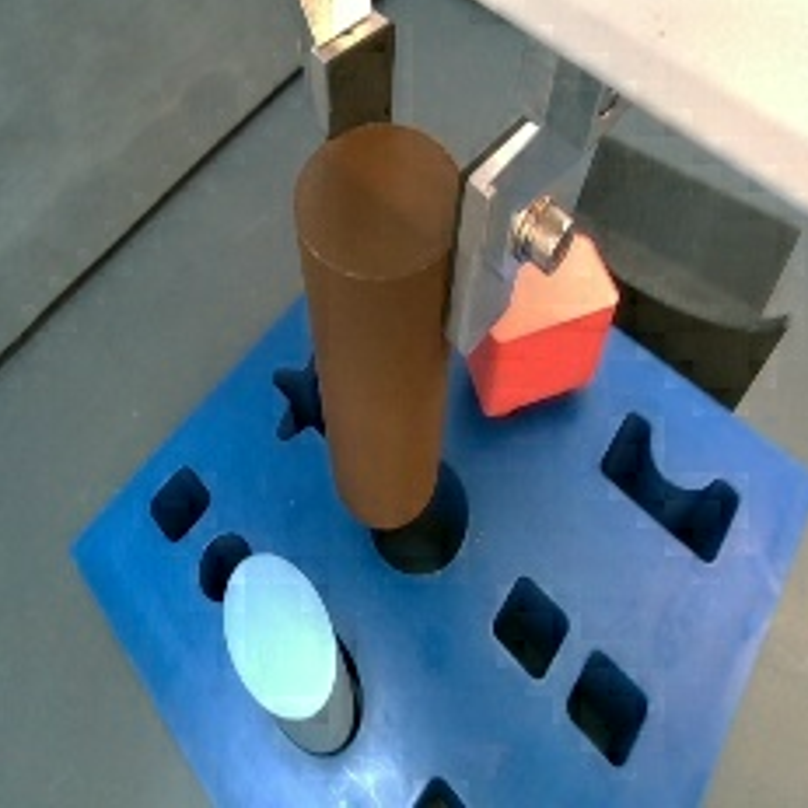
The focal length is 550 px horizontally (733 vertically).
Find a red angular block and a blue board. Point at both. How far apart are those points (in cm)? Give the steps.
Red angular block: at (550, 337), depth: about 21.4 cm
Blue board: at (585, 645), depth: about 20.5 cm
Gap in the image plane: about 8.8 cm
Depth gap = 21.4 - 20.5 = 0.9 cm
Straight-line distance = sqrt(gap in the image plane^2 + depth gap^2) = sqrt(8.8^2 + 0.9^2) = 8.8 cm
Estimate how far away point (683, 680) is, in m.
0.20
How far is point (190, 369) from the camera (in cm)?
33.9
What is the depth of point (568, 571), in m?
0.22
